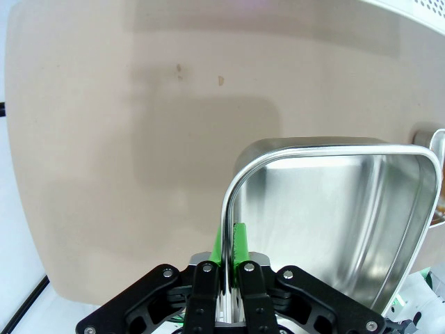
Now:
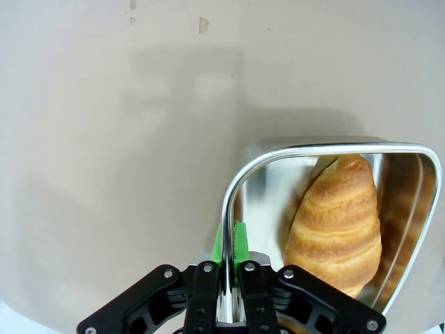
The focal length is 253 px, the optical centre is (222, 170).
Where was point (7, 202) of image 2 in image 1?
[84, 199]
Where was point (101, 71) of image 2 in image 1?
[163, 108]
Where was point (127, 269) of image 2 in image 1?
[181, 230]
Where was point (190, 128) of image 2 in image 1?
[219, 137]
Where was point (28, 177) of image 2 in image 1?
[107, 178]
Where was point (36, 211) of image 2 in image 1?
[113, 201]
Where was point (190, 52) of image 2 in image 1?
[215, 96]
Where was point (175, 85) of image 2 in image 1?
[209, 114]
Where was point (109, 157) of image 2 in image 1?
[171, 157]
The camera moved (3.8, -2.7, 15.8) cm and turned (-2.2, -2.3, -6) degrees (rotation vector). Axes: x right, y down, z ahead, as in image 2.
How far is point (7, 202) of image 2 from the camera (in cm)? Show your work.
Match in image 1: (84, 199)
Lens distortion: too large to triangulate
Estimated depth ≈ 21.1 cm
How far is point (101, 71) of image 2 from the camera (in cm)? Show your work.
Match in image 1: (163, 108)
Lens distortion: too large to triangulate
Estimated depth ≈ 17.0 cm
